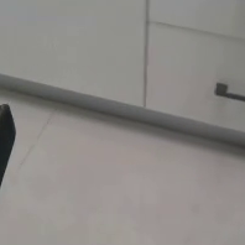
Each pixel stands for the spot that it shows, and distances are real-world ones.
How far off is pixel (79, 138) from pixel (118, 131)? About 8.8 centimeters
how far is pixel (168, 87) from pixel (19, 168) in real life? About 36.4 centimeters
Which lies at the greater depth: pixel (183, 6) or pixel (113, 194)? Pixel (113, 194)
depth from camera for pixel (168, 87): About 77.7 centimeters
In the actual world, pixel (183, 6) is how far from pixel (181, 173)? About 36.0 centimeters
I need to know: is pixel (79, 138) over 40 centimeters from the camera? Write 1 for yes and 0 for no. 1
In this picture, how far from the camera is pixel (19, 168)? About 86.9 centimeters
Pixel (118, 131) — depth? About 92.7 centimeters
